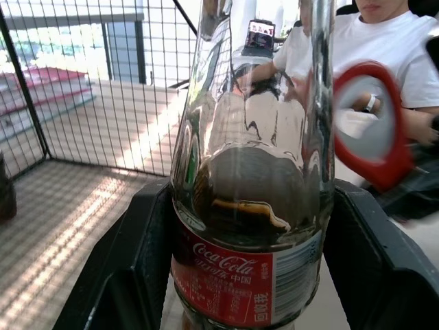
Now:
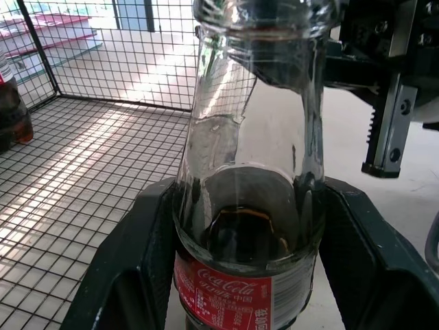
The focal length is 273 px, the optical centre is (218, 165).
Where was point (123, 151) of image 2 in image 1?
hidden
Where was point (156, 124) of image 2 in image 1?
hidden
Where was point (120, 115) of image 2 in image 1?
[117, 186]
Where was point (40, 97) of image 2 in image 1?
[27, 161]
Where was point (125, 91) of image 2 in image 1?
[121, 153]
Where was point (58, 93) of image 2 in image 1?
[48, 157]
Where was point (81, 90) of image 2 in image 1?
[74, 152]
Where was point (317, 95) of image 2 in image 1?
on the gripper
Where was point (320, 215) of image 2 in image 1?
on the gripper
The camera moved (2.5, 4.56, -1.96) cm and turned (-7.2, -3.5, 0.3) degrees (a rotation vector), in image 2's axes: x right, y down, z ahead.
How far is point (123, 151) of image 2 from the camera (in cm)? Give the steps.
In image 1: hidden, so can't triangulate
Depth by eye ≈ 27.8 cm
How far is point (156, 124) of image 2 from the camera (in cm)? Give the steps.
In image 1: hidden, so can't triangulate
Depth by eye ≈ 32.0 cm
